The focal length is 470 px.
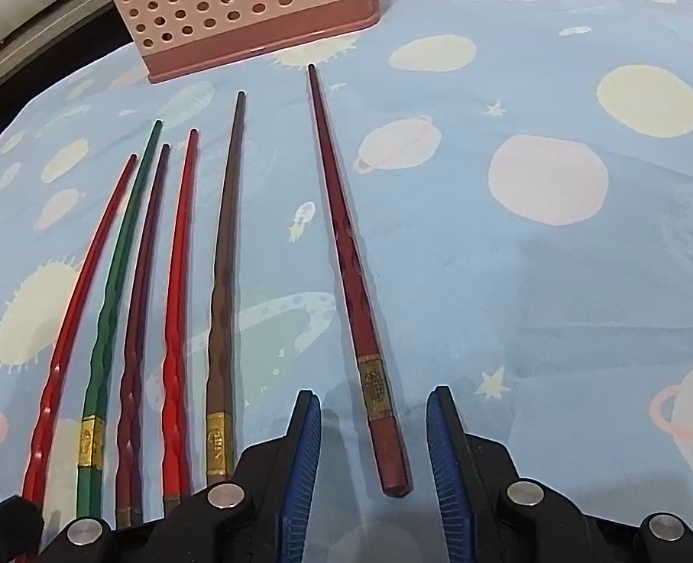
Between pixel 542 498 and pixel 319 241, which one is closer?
pixel 542 498

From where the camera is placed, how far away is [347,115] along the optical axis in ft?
0.733

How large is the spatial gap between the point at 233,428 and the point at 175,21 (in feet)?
0.961

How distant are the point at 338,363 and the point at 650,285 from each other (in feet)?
0.339

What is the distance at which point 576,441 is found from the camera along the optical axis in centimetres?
11.0

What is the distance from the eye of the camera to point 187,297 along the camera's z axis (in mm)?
177

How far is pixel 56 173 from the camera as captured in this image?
0.289 metres

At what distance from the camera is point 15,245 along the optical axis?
24.9cm

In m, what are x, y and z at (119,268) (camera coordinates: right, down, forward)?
(-0.103, -0.006, 0.198)

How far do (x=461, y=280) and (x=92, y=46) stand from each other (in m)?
0.671

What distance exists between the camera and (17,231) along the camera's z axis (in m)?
0.259

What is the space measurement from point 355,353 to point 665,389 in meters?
0.094

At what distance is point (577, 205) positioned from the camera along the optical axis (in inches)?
6.13

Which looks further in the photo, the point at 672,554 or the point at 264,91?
the point at 264,91

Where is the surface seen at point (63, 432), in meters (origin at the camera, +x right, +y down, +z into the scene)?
(-0.112, 0.058, 0.155)

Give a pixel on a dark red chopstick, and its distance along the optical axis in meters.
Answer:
[351,279], 0.159 meters

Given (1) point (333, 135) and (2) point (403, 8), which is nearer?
(1) point (333, 135)

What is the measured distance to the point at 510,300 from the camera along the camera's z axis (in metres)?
0.141
